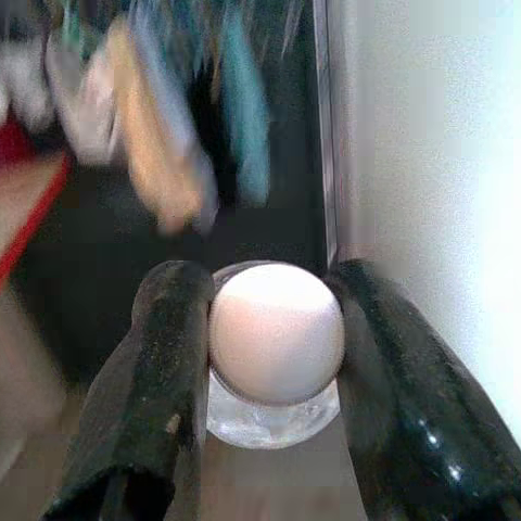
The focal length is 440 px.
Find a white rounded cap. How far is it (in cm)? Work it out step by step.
Pixel: (275, 319)
Edges: (276, 264), (276, 404)
Size in pixels = 404 - 264 = 140 px
Physical size ≈ 2.7 cm
Distance = focal length × physical size / size in pixels = 440 × 2.7 / 140 = 8.5 cm
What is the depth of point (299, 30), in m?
0.820
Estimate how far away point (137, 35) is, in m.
0.589
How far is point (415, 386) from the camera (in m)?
0.061
